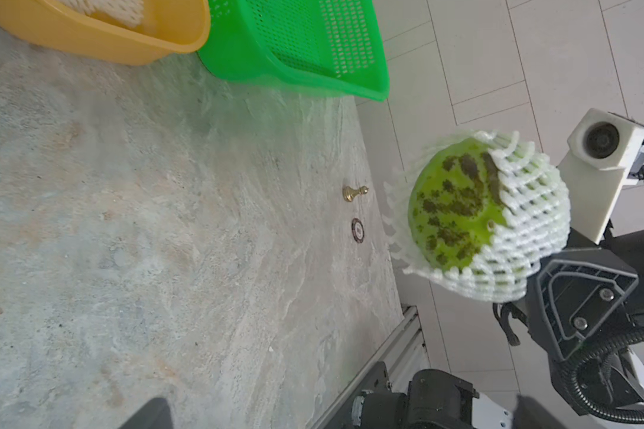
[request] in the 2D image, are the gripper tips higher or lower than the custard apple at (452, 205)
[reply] Lower
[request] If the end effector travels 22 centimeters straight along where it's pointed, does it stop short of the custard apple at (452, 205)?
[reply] No
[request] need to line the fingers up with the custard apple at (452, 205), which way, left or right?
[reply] Right
